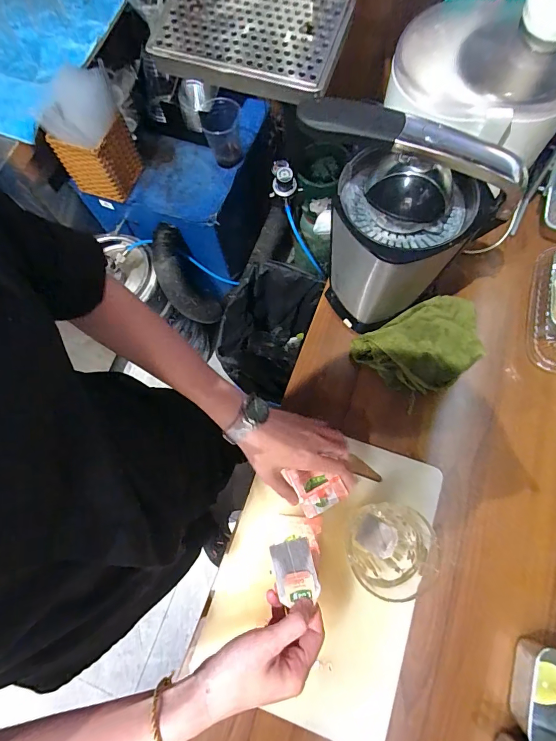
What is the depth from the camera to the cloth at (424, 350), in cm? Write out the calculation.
Opposite edges: (358, 363), (470, 301)
True size parallel to the image plane ~ 19.5 cm
Size in the image = sqrt((470 - 358)**2 + (363 - 301)**2) = 128 px
Focal length ~ 370 px
Distance from the camera = focal length * true size / size in the image = 370 * 19.5 / 128 = 56.4 cm
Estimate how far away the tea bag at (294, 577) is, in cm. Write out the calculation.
Opposite edges: (297, 537), (313, 604)
True size parallel to the image plane ~ 6.6 cm
Size in the image = sqrt((313 - 297)**2 + (604 - 537)**2) = 69 px
Distance from the camera = focal length * true size / size in the image = 370 * 6.6 / 69 = 35.4 cm
